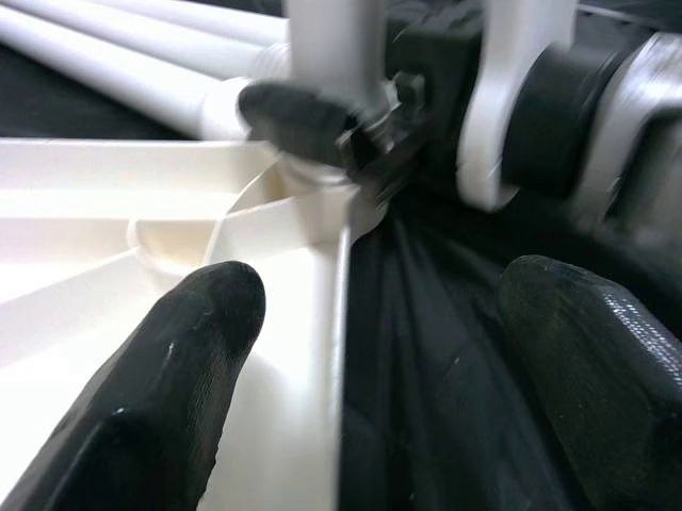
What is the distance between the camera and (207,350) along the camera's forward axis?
67 mm

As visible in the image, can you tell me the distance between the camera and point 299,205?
0.162 m

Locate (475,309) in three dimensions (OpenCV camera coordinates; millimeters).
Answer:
(46, 20, 152)

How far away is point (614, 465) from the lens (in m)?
0.063

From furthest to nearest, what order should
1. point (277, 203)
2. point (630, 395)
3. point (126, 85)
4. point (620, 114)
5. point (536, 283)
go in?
1. point (126, 85)
2. point (277, 203)
3. point (620, 114)
4. point (536, 283)
5. point (630, 395)

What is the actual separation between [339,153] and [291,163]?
33mm

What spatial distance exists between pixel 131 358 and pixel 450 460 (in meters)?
0.093

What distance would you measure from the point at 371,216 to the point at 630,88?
3.70 inches

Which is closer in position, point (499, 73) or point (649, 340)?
point (649, 340)

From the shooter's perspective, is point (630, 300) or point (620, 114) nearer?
point (630, 300)

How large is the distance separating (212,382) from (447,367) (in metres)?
0.087

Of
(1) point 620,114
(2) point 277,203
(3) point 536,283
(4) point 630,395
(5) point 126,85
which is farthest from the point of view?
(5) point 126,85

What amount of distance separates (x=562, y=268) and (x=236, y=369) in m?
0.064

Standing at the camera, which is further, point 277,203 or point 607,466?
point 277,203

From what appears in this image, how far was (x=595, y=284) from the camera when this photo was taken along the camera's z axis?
7.1 cm

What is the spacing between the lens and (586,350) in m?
0.067

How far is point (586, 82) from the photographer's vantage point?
0.371 ft

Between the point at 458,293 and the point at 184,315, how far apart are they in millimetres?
109

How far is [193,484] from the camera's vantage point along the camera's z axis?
6.3 cm

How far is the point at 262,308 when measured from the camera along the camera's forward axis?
100 mm

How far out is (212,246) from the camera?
0.493 ft

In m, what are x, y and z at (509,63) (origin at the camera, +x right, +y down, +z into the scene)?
(0.045, -0.052, 0.119)

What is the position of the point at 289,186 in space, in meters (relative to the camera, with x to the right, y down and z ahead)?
(-0.022, -0.027, 0.176)
